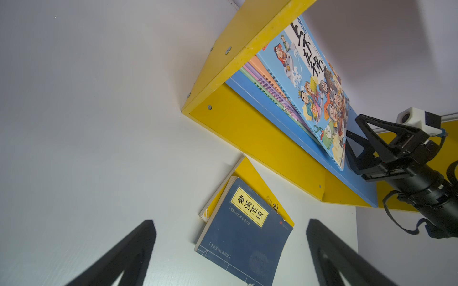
> Measure how far the navy book at pixel column 244, row 237 is from the gripper's fingertips.
[1] 15.6 in
[2] 9.6 in
2
> Please say whether the yellow book at pixel column 250, row 178 lies to the right of the robot's hand.
[1] Yes
[2] No
1
> How far must you still advance to be level with the yellow book at pixel column 250, row 178?
[1] 3.9 in
[2] 8.3 in
2
